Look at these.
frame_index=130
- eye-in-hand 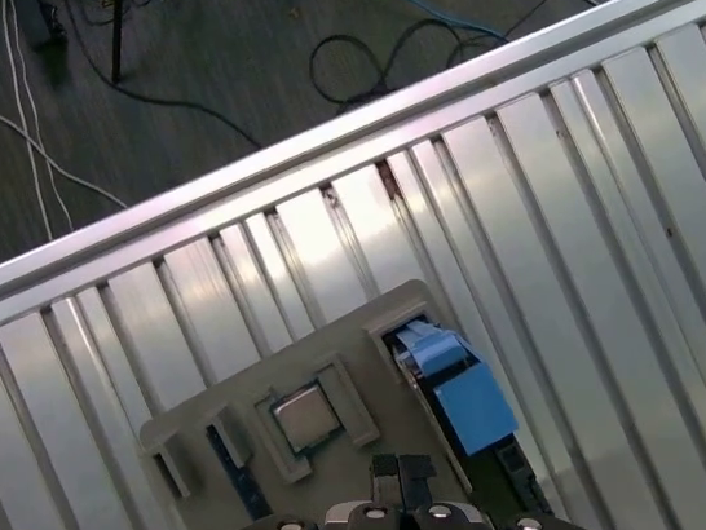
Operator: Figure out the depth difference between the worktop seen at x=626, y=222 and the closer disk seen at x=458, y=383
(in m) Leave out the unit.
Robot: 0.163
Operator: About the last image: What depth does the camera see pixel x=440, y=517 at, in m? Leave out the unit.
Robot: 0.111
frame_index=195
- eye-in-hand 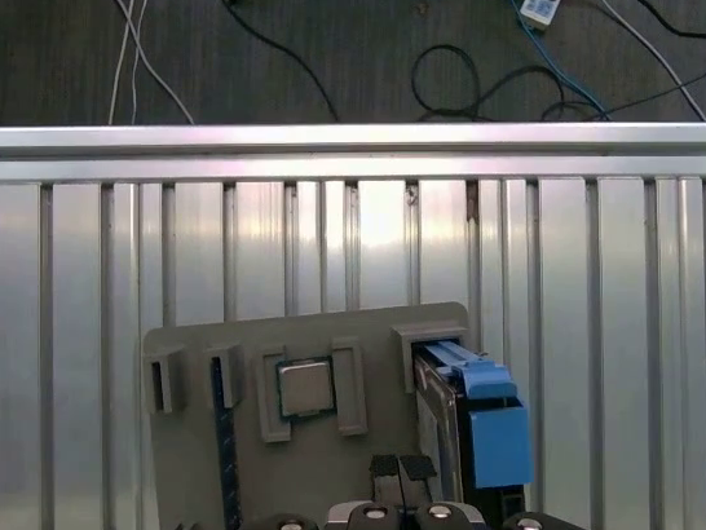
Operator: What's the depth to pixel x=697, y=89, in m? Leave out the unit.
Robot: 1.210
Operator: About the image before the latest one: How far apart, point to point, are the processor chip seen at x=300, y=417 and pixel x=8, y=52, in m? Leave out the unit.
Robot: 1.319
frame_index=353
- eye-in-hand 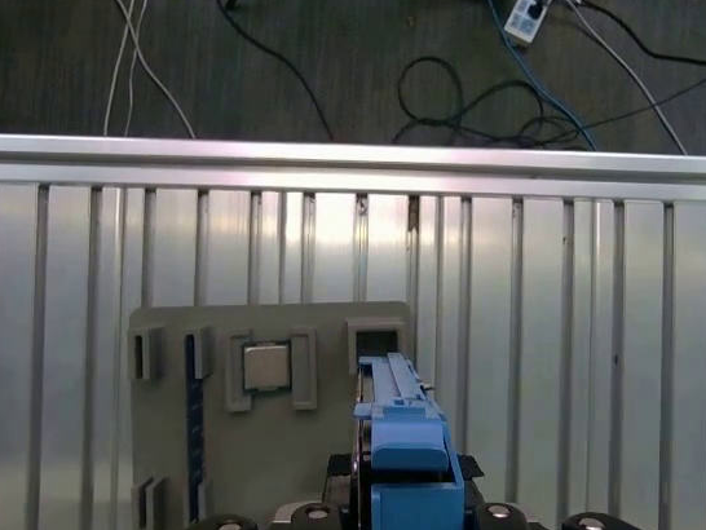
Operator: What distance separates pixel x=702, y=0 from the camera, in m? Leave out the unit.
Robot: 1.288
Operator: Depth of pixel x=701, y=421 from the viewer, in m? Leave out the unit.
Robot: 0.385
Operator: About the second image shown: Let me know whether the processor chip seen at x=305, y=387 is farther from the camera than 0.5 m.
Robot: nope
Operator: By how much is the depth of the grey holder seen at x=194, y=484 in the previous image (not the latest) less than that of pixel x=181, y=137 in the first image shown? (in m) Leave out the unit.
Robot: 0.879
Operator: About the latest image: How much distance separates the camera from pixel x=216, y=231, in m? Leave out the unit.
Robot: 0.392
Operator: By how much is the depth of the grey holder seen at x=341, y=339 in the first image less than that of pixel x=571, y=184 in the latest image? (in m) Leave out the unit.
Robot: 0.067
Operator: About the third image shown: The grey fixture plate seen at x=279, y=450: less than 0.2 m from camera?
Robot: nope
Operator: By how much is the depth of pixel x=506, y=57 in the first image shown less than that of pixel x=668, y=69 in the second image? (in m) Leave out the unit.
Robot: 0.863
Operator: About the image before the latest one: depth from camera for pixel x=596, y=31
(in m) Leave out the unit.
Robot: 1.207
